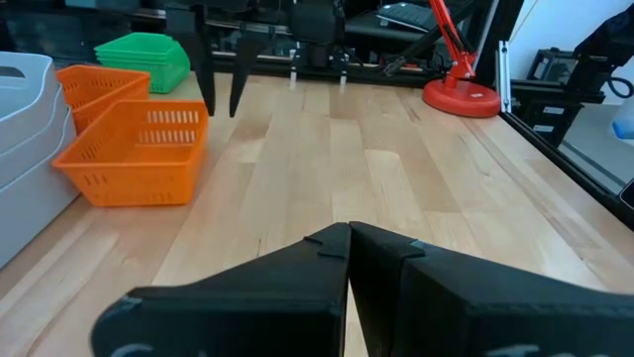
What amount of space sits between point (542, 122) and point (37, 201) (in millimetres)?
901

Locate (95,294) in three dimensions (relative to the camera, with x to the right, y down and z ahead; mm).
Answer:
(-185, 92, 262)

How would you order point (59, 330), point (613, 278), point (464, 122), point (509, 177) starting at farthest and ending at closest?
point (464, 122), point (509, 177), point (613, 278), point (59, 330)

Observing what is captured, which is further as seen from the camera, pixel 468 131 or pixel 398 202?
pixel 468 131

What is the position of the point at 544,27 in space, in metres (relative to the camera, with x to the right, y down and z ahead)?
(1.776, -1.223, 2.508)

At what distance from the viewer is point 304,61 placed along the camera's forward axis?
71.3 cm

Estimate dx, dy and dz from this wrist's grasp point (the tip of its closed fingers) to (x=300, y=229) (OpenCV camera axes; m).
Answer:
(-0.031, 0.032, 0.233)

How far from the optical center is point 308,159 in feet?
1.501

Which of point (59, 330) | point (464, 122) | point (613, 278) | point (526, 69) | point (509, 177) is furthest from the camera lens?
point (526, 69)

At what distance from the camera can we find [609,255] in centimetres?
33.5

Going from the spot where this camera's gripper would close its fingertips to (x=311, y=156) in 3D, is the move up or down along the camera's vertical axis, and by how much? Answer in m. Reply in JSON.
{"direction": "up", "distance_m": 0.056}

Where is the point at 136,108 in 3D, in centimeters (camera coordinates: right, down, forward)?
(-24.3, -9.7, 42.1)

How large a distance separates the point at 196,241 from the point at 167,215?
0.180 feet

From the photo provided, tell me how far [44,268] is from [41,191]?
69 mm

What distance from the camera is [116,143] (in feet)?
1.275

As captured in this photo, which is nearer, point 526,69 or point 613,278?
point 613,278

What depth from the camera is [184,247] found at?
1.035ft

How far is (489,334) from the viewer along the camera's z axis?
1.42 inches

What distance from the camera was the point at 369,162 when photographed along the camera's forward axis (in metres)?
0.461

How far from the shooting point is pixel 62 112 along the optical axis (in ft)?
1.011

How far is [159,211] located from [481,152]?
1.538 ft

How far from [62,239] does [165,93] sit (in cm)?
38.1

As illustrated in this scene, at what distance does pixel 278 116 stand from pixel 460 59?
0.364 metres

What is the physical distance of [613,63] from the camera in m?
0.654

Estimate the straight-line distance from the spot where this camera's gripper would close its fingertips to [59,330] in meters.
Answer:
0.251

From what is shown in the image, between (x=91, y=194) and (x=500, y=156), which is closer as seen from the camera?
(x=91, y=194)

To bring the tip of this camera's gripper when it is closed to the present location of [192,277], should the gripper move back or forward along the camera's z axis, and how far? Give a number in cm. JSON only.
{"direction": "forward", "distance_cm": 17.6}
